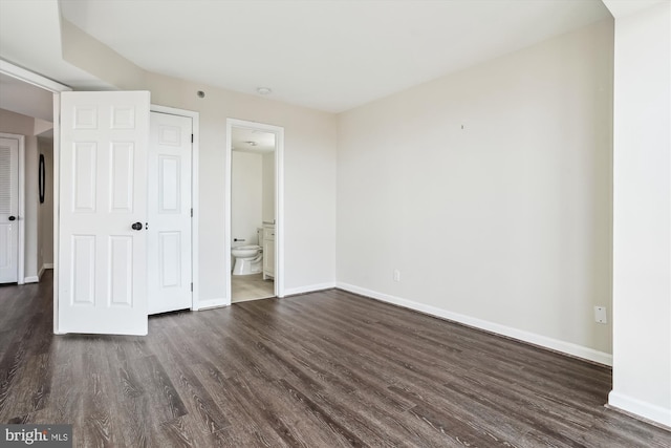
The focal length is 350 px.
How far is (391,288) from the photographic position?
4180 millimetres

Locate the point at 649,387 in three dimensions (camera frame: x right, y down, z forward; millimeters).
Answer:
(1664, 867, 1861)

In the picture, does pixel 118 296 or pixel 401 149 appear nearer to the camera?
pixel 118 296

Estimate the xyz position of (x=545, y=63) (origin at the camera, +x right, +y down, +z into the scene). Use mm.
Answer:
(1674, -1277, 2797)

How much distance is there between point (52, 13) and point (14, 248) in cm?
455

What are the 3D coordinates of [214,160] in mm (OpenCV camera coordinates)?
(-1352, -714, 3922)

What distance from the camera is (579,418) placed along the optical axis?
184 centimetres

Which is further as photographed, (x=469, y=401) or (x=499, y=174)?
(x=499, y=174)

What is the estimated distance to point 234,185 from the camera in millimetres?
6641

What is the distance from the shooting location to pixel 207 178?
3877 millimetres

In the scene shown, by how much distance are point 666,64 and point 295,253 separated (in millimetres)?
3773

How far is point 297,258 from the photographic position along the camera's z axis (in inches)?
182

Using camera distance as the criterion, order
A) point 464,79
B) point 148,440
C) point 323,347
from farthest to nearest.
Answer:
point 464,79 > point 323,347 > point 148,440

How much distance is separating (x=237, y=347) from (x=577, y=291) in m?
2.64

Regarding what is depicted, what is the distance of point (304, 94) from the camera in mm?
4156

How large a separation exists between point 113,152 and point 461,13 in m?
2.95

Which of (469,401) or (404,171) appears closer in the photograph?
(469,401)

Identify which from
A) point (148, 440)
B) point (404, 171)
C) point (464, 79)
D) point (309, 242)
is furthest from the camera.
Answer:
point (309, 242)

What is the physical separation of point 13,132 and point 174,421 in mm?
5480

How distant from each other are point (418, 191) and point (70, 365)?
335cm

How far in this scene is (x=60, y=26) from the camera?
7.20 ft

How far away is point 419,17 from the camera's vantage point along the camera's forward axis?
8.16 feet

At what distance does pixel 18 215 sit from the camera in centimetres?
509
